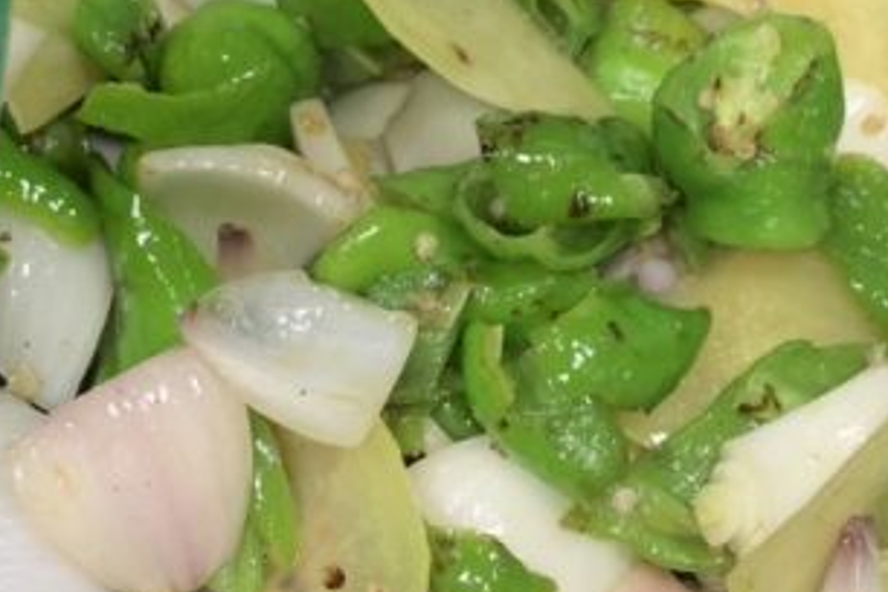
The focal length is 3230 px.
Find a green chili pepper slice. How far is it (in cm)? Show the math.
Position in the image: (753, 132)
Edges: (741, 245), (767, 15)
Apparent span = sqrt((767 - 741)**2 + (245 - 15)**2) = 231 px
Physical span ~ 2.4 cm
Distance from the camera = focal length * physical span / apparent span = 3230 * 2.4 / 231 = 33.6 cm
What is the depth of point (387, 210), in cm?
32.4
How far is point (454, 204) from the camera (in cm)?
32.7
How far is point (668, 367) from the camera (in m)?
0.325
